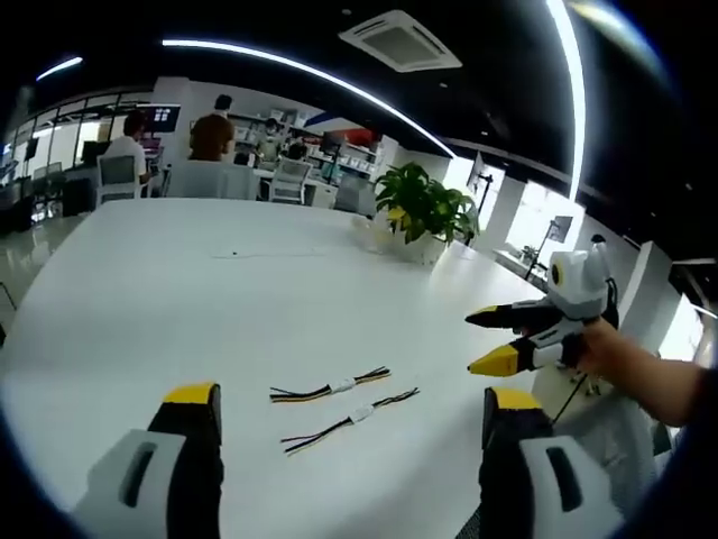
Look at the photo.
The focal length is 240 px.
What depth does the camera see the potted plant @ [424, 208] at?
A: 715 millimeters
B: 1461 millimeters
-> A
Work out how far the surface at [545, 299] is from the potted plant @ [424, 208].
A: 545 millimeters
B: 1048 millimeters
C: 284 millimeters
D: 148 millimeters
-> A
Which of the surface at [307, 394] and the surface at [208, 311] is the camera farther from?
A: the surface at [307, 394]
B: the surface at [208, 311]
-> B
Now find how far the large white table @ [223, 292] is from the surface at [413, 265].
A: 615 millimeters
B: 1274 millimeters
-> A
